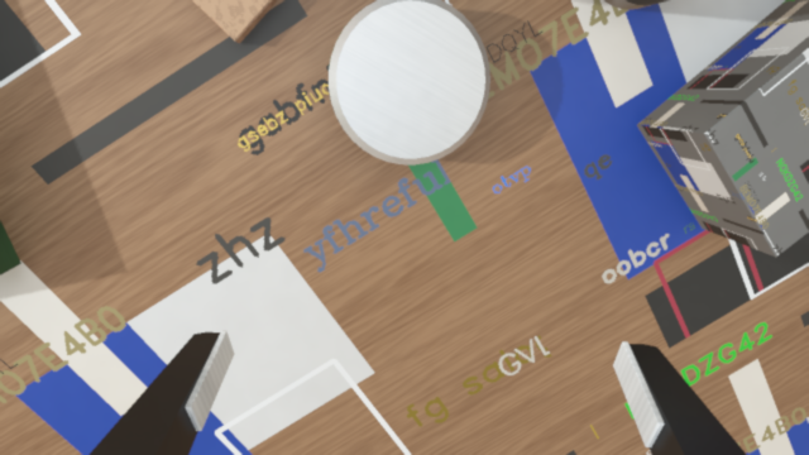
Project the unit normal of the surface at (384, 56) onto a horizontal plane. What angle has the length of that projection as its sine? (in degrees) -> 0 degrees
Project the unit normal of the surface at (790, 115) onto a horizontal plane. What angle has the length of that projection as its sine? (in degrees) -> 0 degrees
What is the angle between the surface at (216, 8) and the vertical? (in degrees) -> 90 degrees
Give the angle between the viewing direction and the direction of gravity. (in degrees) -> 18 degrees
